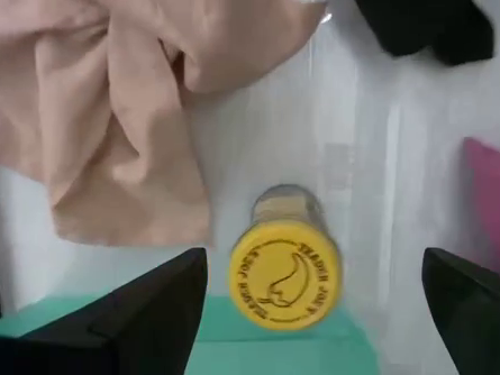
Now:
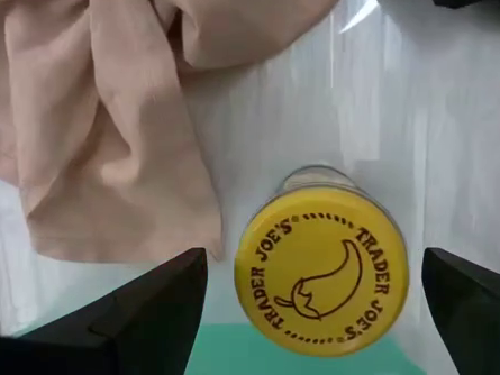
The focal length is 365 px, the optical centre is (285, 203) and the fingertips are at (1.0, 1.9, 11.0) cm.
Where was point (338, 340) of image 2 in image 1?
[304, 317]
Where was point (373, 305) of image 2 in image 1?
[321, 290]
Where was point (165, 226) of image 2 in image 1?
[164, 217]
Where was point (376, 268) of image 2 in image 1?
[317, 266]
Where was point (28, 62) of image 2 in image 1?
[55, 80]
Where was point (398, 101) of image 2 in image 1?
[355, 125]
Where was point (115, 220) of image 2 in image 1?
[123, 211]
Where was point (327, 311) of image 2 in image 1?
[293, 300]
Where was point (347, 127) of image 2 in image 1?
[316, 148]
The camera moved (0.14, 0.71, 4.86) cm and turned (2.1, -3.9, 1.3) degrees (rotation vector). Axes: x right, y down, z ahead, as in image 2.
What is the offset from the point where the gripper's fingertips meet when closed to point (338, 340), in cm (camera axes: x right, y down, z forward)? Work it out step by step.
In image 1: (304, 317)
Lens distortion: small
Corrected for the turn = (304, 317) rotated by (-2.1, 3.9, -1.3) degrees = (332, 332)
Shift in y = 332 - 340 = -8 px, too small to triangulate
Depth by eye ≈ 9.9 cm
Right of the camera = (x - centre x) * depth / focal length = (338 - 285) * 9.9 / 365 = 1.4 cm
Down from the camera = (y - centre y) * depth / focal length = (340 - 203) * 9.9 / 365 = 3.7 cm
Offset = (right, down, depth) - fingertips = (1.4, 3.7, 9.9) - (1.0, 1.9, 11.0) = (0.4, 1.8, -1.1) cm
If I closed now, would that point be between the fingertips? maybe
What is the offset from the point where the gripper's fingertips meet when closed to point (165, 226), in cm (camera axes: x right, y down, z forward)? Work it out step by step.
In image 1: (164, 217)
Lens distortion: small
Corrected for the turn = (164, 217) rotated by (-2.1, 3.9, -1.3) degrees = (191, 232)
Shift in x = 191 - 165 = 26 px
Pixels from centre = 191 - 285 = -94 px
Depth = (focal length * move right - pixels from centre * move ahead) / shift = (365 * 0.14 - (-94) * 4.86) / 26 = (51.1 - (-456.84)) / 26 = 507.94 / 26 = 19.5 cm
Right of the camera = (x - centre x) * depth / focal length = (165 - 285) * 19.5 / 365 = -6.4 cm
Down from the camera = (y - centre y) * depth / focal length = (226 - 203) * 19.5 / 365 = 1.2 cm
Offset = (right, down, depth) - fingertips = (-6.4, 1.2, 19.5) - (1.0, 1.9, 11.0) = (-7.4, -0.7, 8.5) cm
If I closed now, would that point be between the fingertips? no
